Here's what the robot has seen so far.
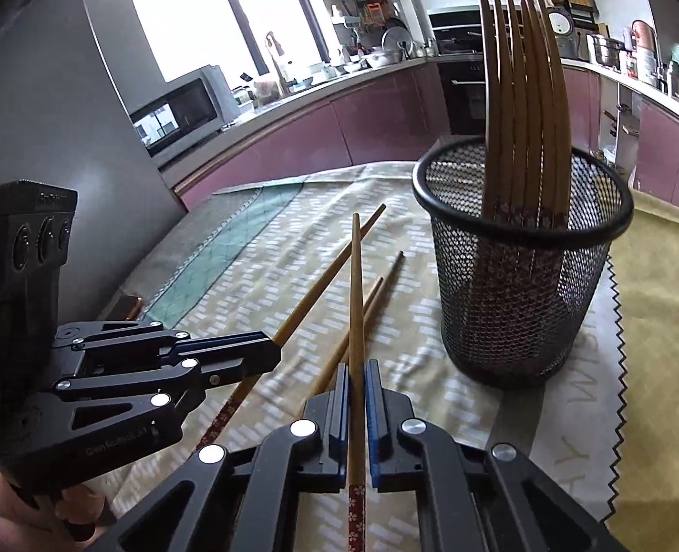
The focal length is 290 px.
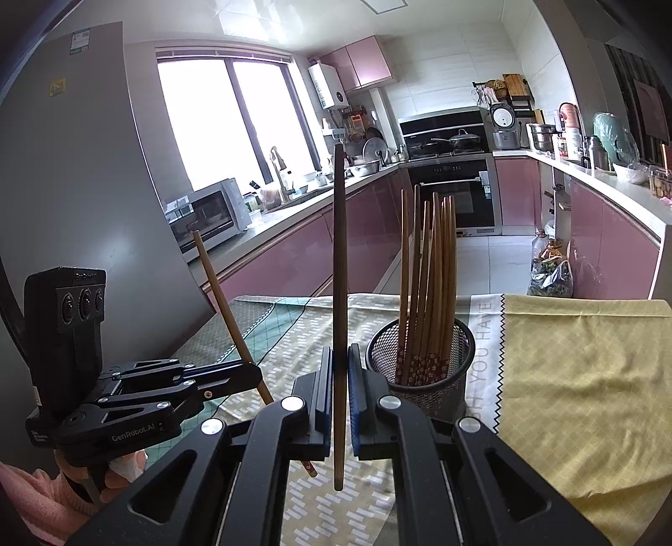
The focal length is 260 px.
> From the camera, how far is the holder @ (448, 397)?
0.171 metres.
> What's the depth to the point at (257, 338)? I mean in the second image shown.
0.454 metres.
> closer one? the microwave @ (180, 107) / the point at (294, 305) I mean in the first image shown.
The point at (294, 305).
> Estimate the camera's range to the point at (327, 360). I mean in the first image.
0.174 metres.
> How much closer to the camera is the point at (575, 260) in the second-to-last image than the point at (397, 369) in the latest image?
0.158 metres.
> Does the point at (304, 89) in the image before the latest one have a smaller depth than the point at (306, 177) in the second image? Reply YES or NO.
YES.
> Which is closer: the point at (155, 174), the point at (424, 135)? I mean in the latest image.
The point at (155, 174).
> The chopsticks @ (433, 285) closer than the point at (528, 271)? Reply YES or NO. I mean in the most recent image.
YES.
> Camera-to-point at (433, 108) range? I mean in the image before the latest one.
1.971 metres.
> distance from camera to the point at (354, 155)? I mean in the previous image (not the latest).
1.201 metres.
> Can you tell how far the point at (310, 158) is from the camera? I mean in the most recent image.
2.288 metres.
